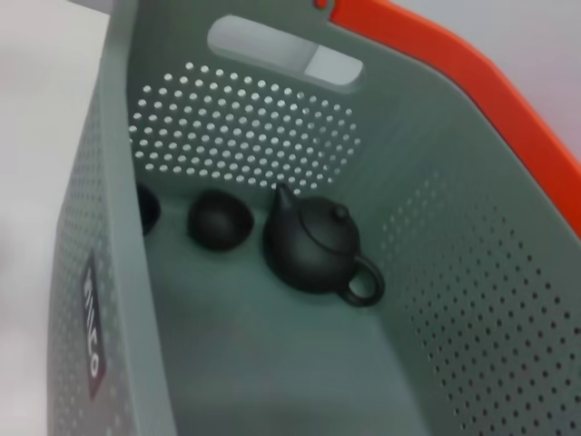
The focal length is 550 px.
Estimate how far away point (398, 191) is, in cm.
42.6
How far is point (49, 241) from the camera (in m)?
0.349
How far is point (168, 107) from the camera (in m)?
0.344
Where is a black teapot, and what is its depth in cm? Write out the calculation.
Location: (311, 233)
Edge pixels: (264, 227), (374, 264)
Span in pixels = √((374 − 264)² + (264 − 227)²) = 116 px
Real span ≈ 8.9 cm
Depth = focal length × real span ÷ span in pixels = 550 × 8.9 ÷ 116 = 42.2 cm
